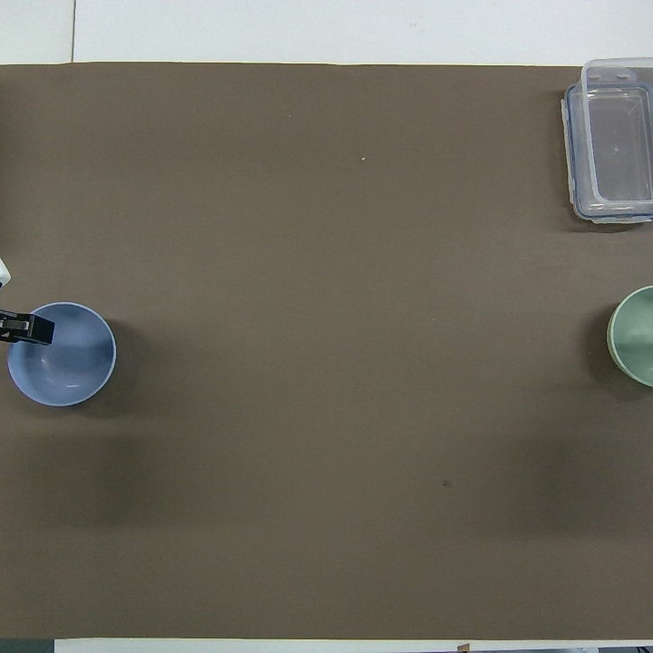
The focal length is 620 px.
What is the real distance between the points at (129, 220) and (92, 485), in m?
0.368
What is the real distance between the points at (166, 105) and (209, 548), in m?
0.620
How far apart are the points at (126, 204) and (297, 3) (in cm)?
38.9
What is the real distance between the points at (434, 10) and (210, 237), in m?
0.470
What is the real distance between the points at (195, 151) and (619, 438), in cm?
71.0
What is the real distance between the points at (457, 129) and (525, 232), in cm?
17.7
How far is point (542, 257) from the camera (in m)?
0.873
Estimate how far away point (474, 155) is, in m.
0.886
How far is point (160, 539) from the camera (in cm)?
82.7
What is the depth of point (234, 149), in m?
0.887
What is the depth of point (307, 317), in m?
0.861
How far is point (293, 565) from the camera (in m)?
0.819
